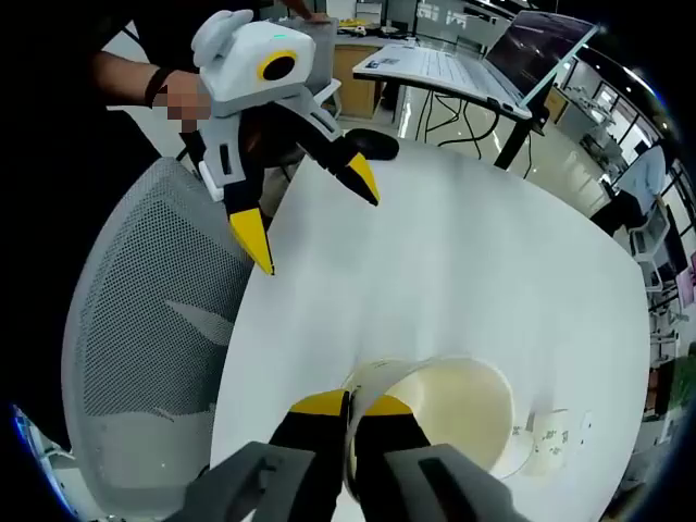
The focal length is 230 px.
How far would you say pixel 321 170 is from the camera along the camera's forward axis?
12.76 inches

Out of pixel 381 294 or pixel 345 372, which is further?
pixel 381 294

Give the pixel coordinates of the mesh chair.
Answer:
(141, 326)

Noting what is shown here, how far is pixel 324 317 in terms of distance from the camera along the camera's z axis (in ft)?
0.791

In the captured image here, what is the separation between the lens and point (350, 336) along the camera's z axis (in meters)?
0.234

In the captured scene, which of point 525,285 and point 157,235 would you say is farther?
point 525,285

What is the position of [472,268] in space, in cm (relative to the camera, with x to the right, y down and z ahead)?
(15.7, -0.9, 26.2)

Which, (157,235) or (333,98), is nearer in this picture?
(157,235)

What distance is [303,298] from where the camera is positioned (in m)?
0.249

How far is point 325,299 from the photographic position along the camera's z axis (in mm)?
248

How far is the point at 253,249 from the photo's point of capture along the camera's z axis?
0.144m

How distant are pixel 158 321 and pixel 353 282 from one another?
23.4cm

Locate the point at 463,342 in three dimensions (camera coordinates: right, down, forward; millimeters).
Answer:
(130, 77, 229)

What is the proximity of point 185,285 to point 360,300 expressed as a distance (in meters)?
0.206

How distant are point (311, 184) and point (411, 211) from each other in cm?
15.0

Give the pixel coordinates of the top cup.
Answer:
[446, 413]

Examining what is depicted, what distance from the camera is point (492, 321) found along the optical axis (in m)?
0.237

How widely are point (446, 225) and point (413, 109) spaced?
1.942m

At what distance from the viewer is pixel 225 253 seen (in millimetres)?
255
